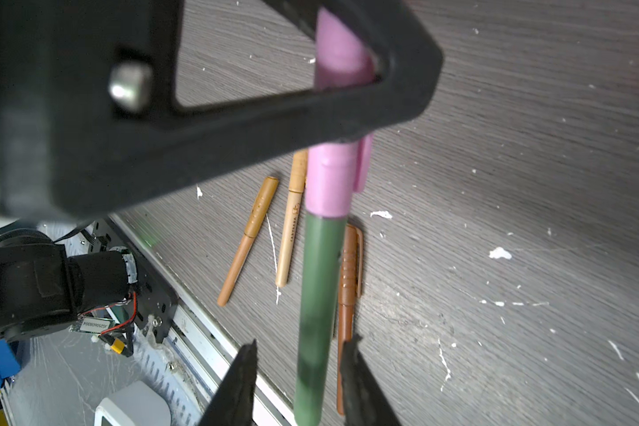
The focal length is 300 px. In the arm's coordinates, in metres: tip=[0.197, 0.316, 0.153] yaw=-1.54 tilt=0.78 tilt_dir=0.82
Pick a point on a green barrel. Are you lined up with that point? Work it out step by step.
Green barrel: pixel (319, 280)
Where the gripper would land if lowered vertically: (304, 353)
Offset right in the picture: about 0.010 m
Offset up in the picture: about 0.025 m
Picture right, in the arm's axes = (cos(yaw), sin(yaw)) = (cos(-1.54), sin(-1.54)) = (0.031, -1.000)
Picture up, in the arm's axes = (-sin(yaw), cos(yaw)) = (1.000, 0.031)
Move = offset right * picture right + offset up * picture up = 0.010 * (0.031, -1.000) + 0.025 * (1.000, 0.031) = (0.025, -0.009) m
Goal = tip + move = (0.197, 0.316) + (0.025, -0.009) = (0.222, 0.307) m
Distance to move = sqrt(0.025^2 + (-0.009)^2) = 0.027 m
Lined up (within 0.02 m)? 0.027 >= 0.02, so no
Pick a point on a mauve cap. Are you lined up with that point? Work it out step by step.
Mauve cap: pixel (330, 183)
Where the gripper would land if lowered vertically: (304, 353)
Offset right in the picture: about 0.019 m
Offset up in the picture: about 0.051 m
Picture right, in the arm's axes = (cos(yaw), sin(yaw)) = (cos(-1.54), sin(-1.54)) = (0.031, -1.000)
Picture up, in the arm's axes = (-sin(yaw), cos(yaw)) = (1.000, 0.031)
Move = offset right * picture right + offset up * picture up = 0.019 * (0.031, -1.000) + 0.051 * (1.000, 0.031) = (0.052, -0.017) m
Goal = tip + move = (0.197, 0.316) + (0.052, -0.017) = (0.249, 0.299) m
Distance to move = sqrt(0.052^2 + (-0.017)^2) = 0.055 m
Lined up (within 0.02 m)? 0.055 >= 0.02, so no
